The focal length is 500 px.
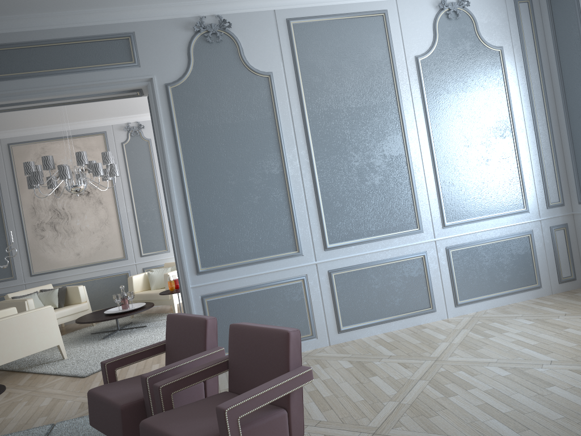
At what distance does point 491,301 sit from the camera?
425cm

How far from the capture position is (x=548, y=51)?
4.39 metres

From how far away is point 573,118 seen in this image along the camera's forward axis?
424 cm

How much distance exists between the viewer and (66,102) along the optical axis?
150 inches

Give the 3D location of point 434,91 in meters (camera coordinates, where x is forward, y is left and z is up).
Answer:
(4.18, -1.20, 0.98)

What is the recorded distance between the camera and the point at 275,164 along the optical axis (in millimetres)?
3897

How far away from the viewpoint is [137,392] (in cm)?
249

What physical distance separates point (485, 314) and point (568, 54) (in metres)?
2.26

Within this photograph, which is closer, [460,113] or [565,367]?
[565,367]

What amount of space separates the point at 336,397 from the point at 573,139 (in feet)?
9.98

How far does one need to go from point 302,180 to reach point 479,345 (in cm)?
173

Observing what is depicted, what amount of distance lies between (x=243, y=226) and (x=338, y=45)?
1.63 meters

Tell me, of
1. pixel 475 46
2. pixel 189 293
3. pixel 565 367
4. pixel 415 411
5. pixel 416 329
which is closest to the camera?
pixel 415 411

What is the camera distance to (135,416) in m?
2.36

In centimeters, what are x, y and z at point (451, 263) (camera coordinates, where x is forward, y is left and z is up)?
(416, -133, -45)

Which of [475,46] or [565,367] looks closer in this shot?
[565,367]

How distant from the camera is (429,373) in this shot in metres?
3.05

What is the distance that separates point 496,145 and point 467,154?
0.28m

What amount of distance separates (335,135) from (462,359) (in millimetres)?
1883

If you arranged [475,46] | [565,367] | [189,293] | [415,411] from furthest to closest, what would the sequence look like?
[475,46]
[189,293]
[565,367]
[415,411]

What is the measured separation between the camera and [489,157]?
4.27 meters

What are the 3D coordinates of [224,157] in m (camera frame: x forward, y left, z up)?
(3.82, 0.50, 0.39)
